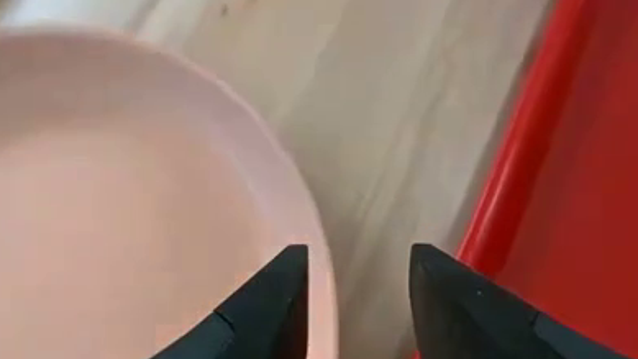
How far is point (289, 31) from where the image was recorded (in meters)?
0.265

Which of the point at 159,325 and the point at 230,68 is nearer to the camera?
the point at 159,325

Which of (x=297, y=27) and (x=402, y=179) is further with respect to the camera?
(x=297, y=27)

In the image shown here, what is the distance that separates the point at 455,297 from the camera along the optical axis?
0.265 ft

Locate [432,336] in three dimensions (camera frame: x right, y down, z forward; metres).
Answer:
(0.019, 0.027, 0.091)

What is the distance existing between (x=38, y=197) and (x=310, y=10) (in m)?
0.157

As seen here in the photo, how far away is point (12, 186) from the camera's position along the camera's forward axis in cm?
24.2

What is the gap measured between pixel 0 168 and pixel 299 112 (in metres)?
0.141

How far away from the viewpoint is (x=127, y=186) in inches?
9.52

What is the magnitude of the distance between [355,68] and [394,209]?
0.072m

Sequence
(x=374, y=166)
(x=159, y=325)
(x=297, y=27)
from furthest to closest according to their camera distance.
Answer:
(x=297, y=27), (x=374, y=166), (x=159, y=325)

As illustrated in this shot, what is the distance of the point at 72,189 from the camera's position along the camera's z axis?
24.1 cm

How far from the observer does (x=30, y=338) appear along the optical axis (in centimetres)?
22.2

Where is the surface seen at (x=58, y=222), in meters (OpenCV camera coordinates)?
(-0.117, 0.019, 0.237)

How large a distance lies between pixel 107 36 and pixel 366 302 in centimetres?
16.5

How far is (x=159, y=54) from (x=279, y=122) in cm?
6.2

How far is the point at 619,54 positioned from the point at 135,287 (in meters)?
0.252

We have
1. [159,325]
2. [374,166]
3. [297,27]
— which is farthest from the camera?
[297,27]

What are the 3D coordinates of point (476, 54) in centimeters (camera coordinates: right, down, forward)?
(7.7, -6.1, 26.0)

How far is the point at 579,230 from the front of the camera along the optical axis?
0.232 meters

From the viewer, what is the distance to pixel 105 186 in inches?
9.52

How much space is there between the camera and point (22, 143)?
0.248 metres

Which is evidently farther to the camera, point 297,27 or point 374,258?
point 297,27
